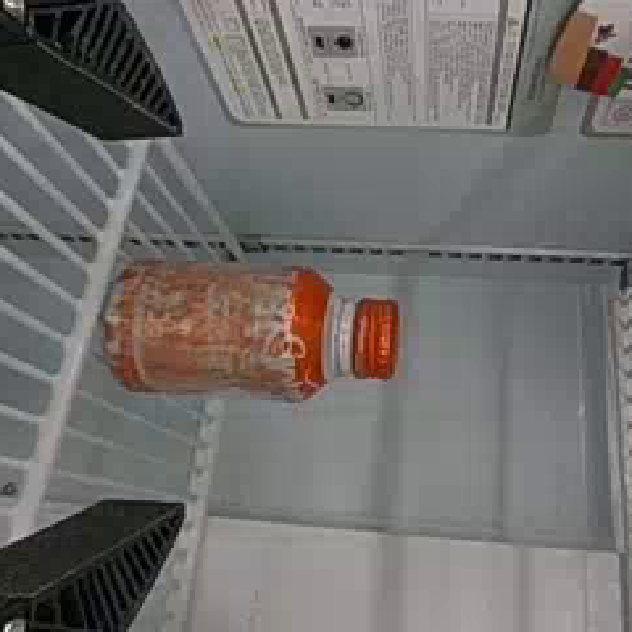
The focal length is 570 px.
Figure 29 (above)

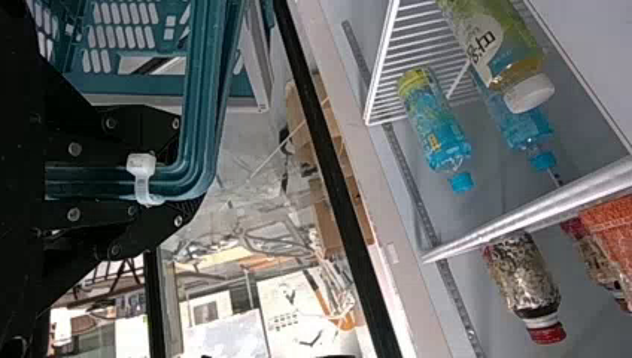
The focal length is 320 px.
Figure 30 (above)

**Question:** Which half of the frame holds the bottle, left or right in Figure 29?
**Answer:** left

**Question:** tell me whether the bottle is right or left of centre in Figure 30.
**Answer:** right

